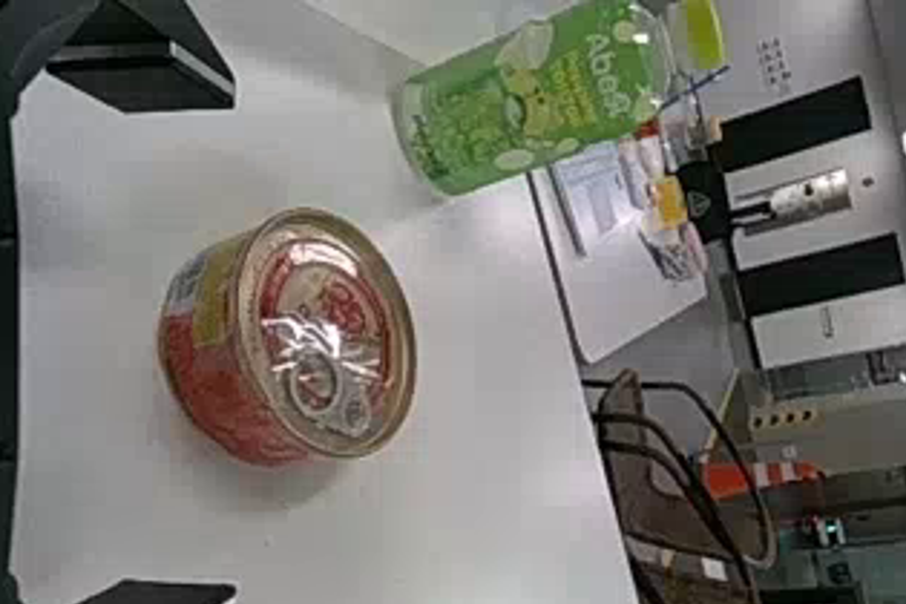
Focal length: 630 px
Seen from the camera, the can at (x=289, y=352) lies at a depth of 17 centimeters.
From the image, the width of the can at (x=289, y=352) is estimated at 8 centimeters.
